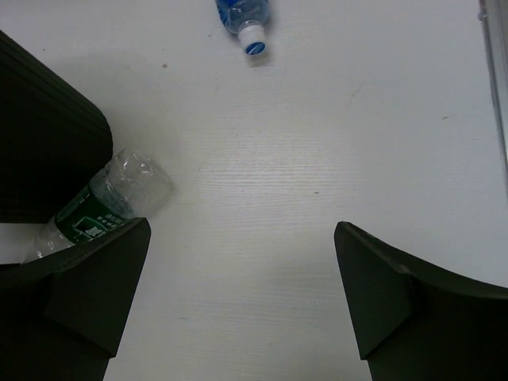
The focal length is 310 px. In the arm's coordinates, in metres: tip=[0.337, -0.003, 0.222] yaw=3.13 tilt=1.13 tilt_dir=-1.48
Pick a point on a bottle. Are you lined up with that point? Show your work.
Bottle: at (244, 17)
Going straight down, the gripper lands at: (285, 252)
Error right in the picture ~ -0.040 m
Error up in the picture ~ 0.272 m
Picture right, in the arm's axes = (cos(yaw), sin(yaw)) = (cos(3.13), sin(3.13)) = (-1.000, 0.012)
Picture up, in the arm's axes = (-sin(yaw), cos(yaw)) = (-0.012, -1.000)
Move = error right * picture right + error up * picture up = -0.040 * (-1.000, 0.012) + 0.272 * (-0.012, -1.000) = (0.037, -0.272) m
Target = tip + move = (0.337, -0.003) + (0.037, -0.272) = (0.374, -0.275) m
Distance to move = sqrt(0.037**2 + (-0.272)**2) = 0.275 m
Lined up (within 0.02 m)? 0.275 >= 0.02, so no
